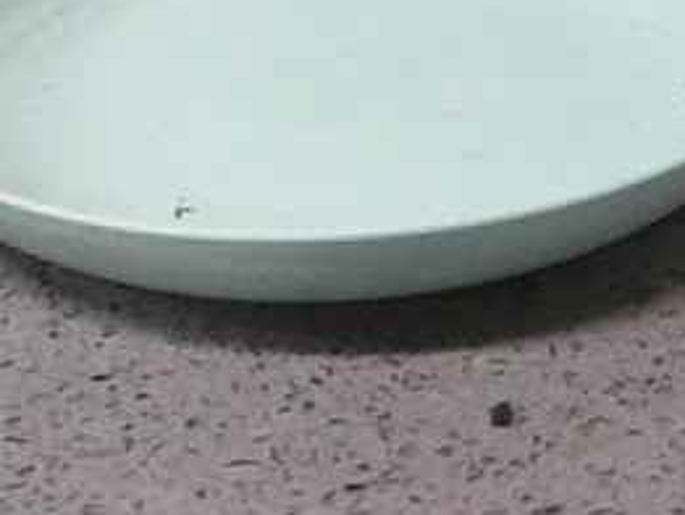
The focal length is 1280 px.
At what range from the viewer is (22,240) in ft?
0.720

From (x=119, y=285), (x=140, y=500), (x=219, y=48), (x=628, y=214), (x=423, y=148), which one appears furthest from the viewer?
(x=219, y=48)

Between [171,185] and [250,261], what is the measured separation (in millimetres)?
63

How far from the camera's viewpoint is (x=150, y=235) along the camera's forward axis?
20.0 cm

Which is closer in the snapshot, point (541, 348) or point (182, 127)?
point (541, 348)

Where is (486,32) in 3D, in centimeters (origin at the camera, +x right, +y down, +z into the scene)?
(3.4, -5.3, 30.6)

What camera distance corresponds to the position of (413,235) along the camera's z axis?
0.638 feet

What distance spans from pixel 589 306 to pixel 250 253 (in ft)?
0.205

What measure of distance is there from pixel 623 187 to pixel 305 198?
0.234 ft

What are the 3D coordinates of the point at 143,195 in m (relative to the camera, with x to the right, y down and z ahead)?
(-0.039, -0.012, 0.254)

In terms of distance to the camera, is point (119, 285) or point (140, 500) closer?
point (140, 500)

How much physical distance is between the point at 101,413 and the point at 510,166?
0.098m

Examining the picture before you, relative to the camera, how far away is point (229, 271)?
204mm

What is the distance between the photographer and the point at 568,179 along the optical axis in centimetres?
25.1

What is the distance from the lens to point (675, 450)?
19.1cm

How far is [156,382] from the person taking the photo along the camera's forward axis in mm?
211

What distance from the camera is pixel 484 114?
275 mm
